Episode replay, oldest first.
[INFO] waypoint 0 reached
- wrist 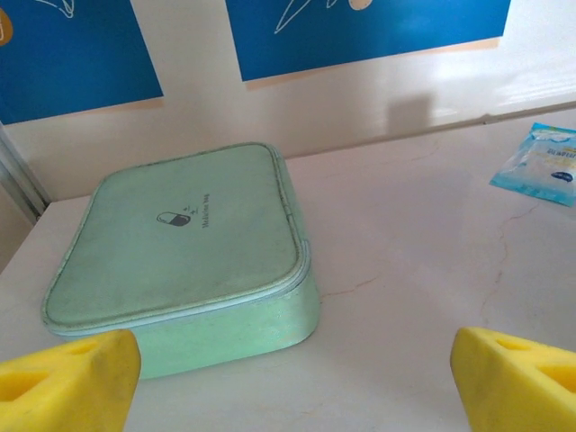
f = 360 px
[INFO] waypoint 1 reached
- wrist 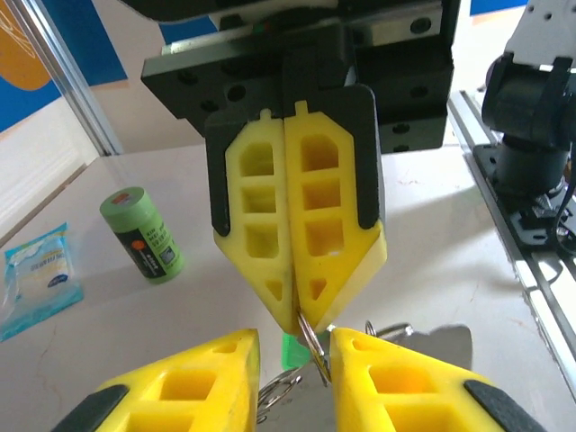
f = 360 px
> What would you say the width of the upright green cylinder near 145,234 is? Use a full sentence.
The real width of the upright green cylinder near 145,234 is roughly 1.9 inches.
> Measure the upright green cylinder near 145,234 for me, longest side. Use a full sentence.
The longest visible dimension of the upright green cylinder near 145,234 is 4.5 inches.
